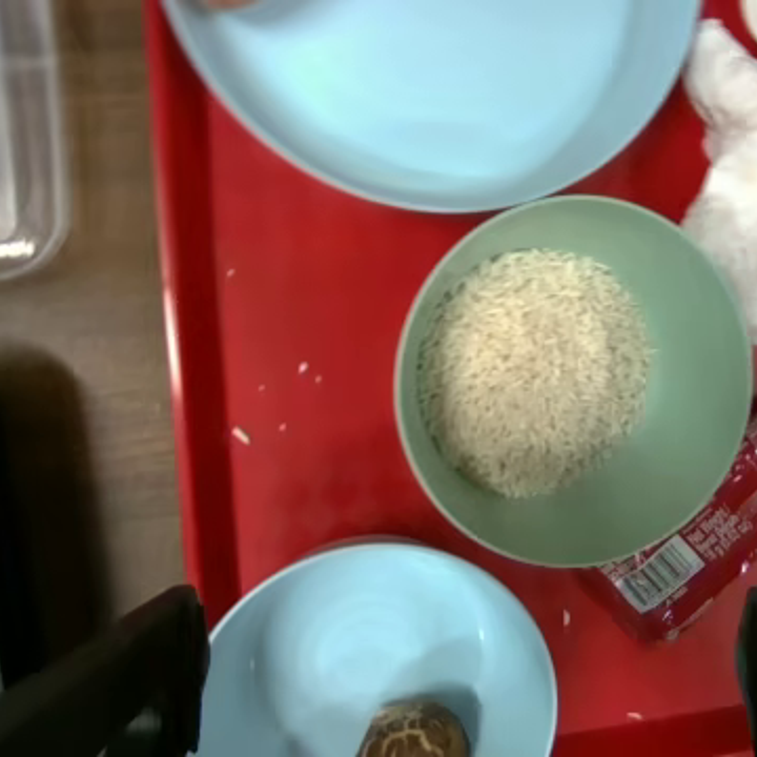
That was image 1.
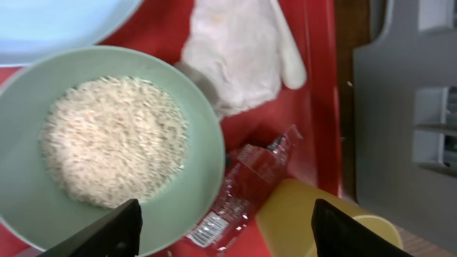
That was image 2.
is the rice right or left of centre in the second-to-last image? right
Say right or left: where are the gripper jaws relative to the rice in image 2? right
